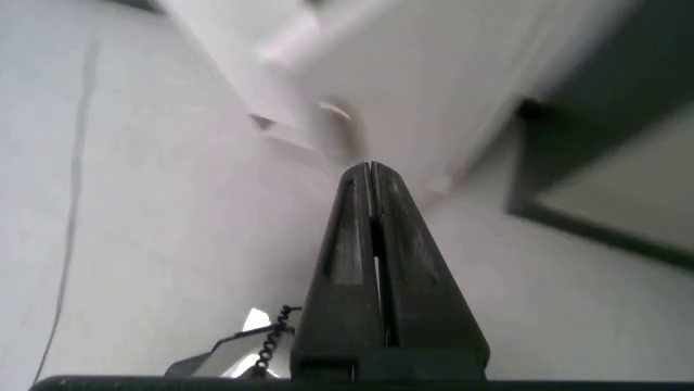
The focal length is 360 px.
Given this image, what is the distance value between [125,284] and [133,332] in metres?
0.144

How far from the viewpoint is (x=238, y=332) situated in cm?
96.2

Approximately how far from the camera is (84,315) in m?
1.026

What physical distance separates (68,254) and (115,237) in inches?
5.98

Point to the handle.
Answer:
(345,123)

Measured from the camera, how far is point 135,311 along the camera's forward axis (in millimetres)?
1017

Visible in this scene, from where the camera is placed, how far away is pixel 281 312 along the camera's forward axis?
37.30 inches

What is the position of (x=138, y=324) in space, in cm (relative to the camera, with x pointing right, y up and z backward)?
(-59.5, -37.7, -100.8)

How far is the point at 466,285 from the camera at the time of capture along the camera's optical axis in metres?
0.949

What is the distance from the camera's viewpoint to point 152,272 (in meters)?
1.044

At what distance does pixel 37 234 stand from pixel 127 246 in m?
0.302

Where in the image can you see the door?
(434,76)

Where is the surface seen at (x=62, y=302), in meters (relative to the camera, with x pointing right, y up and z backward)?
(-0.842, -0.325, -1.041)

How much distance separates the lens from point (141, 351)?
0.991 m

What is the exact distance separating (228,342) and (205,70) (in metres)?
0.886

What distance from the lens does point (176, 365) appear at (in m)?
0.957
